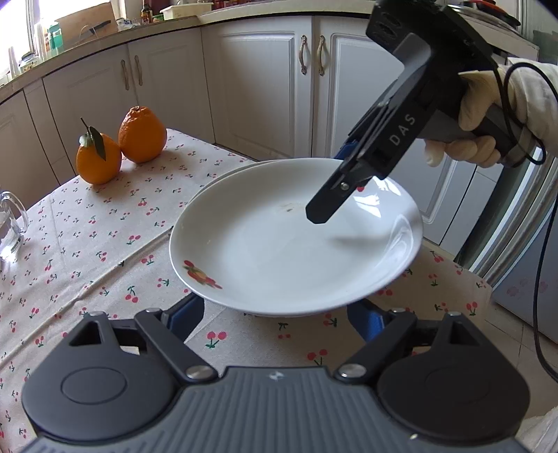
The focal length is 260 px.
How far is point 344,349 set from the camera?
0.166 m

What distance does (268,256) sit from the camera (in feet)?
0.586

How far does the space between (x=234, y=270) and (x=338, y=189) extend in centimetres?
8.5

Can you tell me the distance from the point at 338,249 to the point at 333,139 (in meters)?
0.783

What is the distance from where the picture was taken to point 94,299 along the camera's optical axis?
0.632 feet

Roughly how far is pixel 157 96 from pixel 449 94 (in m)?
1.167

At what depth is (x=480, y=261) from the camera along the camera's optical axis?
46.8 cm

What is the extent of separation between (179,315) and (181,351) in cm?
4.2

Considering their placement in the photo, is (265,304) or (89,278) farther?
(89,278)

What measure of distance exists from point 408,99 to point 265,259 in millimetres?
136

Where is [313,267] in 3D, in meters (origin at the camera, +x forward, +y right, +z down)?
(0.168, 0.024, 0.022)

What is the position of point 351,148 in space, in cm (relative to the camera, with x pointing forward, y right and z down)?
(22.6, 6.9, -7.9)

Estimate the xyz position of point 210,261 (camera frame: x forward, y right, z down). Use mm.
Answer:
(170, -45, 18)

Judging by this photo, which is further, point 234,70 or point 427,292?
point 234,70

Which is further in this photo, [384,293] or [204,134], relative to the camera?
[204,134]

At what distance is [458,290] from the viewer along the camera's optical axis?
0.190 m

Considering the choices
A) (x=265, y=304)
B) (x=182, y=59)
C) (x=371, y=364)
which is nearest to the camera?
(x=371, y=364)

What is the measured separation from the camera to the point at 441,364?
5.5cm

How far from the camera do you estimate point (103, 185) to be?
332 millimetres

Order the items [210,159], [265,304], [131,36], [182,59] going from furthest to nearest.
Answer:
[182,59] > [131,36] > [210,159] > [265,304]

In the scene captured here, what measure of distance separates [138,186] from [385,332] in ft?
1.151

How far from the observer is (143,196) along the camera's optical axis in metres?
0.305

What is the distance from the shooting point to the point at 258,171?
0.230m
